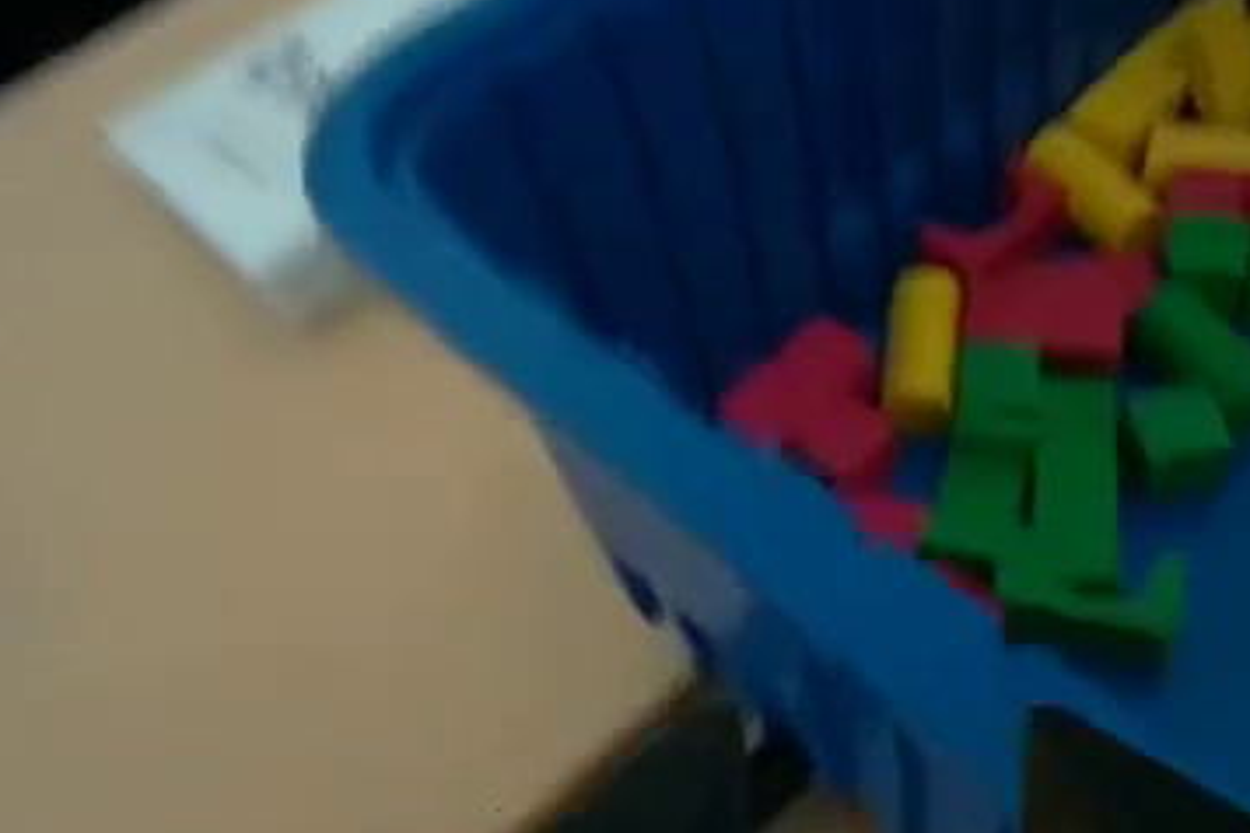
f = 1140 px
Query: After rotating the photo 90 degrees counterclockwise, is the small green block at pixel (1213, 243) lower or higher than the long green block at pixel (971, 533)?
Result: higher
Query: Is this statement false or true: the long green block at pixel (971, 533) is not to the left of the small green block at pixel (1213, 243)?
Result: false
